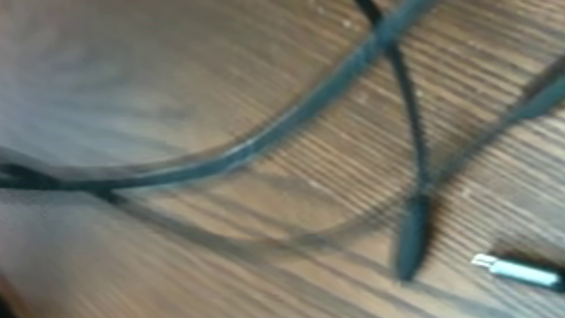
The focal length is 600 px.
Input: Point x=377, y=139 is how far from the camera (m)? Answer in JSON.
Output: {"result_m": 0.222}
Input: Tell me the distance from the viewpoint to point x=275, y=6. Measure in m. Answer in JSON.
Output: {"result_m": 0.253}
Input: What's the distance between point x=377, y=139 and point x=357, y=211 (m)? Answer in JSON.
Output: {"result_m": 0.030}
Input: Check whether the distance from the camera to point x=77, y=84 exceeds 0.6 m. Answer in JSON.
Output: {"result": false}
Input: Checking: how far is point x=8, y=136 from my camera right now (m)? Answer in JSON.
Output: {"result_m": 0.421}
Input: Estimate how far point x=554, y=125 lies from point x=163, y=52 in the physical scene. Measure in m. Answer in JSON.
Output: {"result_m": 0.195}
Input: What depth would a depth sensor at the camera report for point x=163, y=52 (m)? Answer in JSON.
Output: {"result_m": 0.306}
